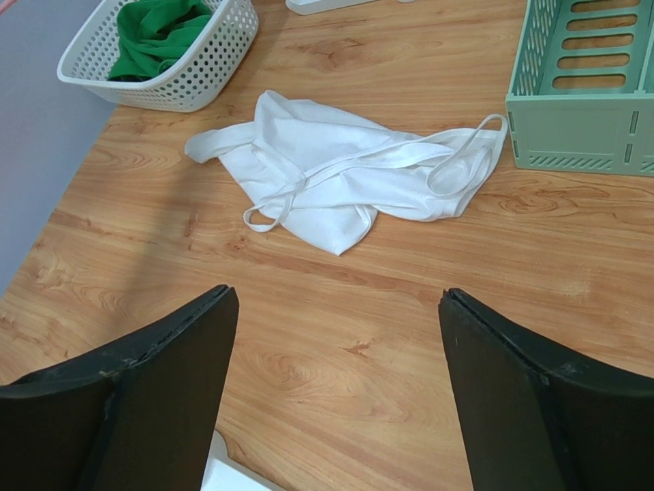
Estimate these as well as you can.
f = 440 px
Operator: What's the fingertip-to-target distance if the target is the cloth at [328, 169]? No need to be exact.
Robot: 0.31m
